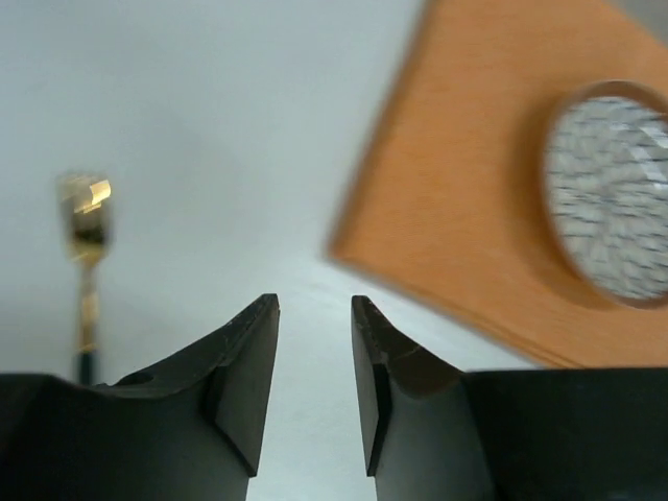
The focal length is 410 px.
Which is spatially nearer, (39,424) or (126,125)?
(39,424)

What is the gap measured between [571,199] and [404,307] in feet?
0.581

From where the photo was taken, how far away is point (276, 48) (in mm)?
299

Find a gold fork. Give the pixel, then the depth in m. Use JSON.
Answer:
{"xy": [87, 245], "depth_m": 0.251}

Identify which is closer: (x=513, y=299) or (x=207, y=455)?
(x=207, y=455)

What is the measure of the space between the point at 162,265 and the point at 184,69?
0.136 m

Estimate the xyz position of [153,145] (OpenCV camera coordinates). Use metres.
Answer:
(-0.121, -0.073, 0.268)

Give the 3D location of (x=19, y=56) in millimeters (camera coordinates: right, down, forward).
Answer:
(-196, -123, 250)

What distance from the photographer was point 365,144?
12.28 inches

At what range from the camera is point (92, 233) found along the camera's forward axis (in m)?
0.253

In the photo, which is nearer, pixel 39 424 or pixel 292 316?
pixel 39 424

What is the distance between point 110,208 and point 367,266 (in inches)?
6.95

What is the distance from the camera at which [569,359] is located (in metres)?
0.323

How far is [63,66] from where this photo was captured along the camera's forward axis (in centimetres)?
25.7

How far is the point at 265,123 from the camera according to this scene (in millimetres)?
292

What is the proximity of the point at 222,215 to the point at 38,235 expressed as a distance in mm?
109

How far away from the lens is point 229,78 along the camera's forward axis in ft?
0.941

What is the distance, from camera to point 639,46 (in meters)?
0.390
